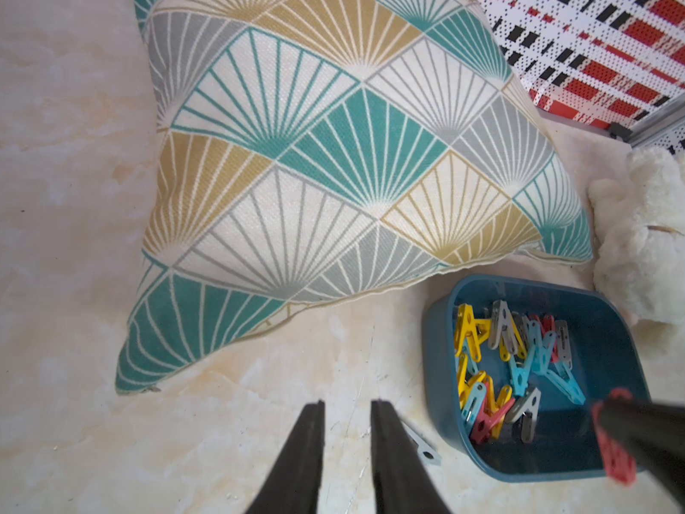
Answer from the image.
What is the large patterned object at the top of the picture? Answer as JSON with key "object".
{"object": "cushion"}
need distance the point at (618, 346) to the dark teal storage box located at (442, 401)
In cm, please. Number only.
24
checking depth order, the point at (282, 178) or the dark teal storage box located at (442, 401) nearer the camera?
point at (282, 178)
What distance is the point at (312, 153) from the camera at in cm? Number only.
17
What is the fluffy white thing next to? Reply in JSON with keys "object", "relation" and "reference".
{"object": "fluffy white thing", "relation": "next to", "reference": "dark teal bin"}
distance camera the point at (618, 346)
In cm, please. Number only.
33
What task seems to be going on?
picking up clothespins
